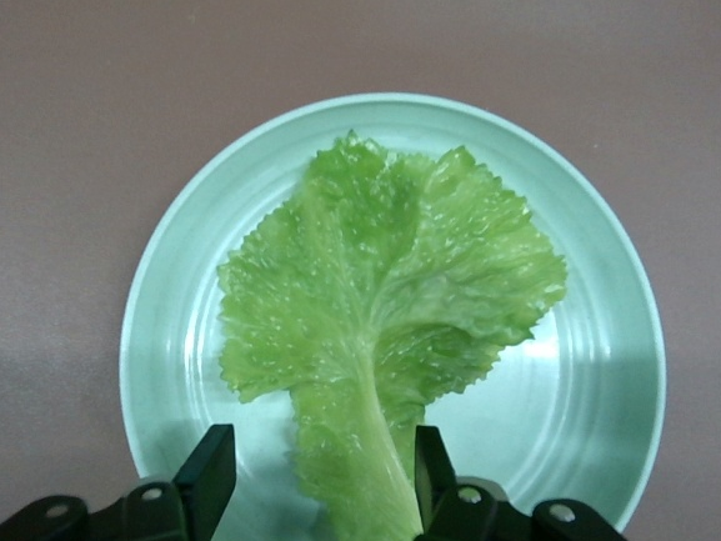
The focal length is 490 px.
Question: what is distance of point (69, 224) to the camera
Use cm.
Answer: roughly 19.1 centimeters

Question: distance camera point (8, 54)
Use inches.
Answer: roughly 8.0 inches

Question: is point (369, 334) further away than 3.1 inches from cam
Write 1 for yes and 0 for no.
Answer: 1

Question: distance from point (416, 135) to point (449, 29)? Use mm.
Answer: roughly 70 millimeters

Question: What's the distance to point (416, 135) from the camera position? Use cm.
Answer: roughly 19.9 centimeters

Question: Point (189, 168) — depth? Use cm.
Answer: roughly 20.3 centimeters

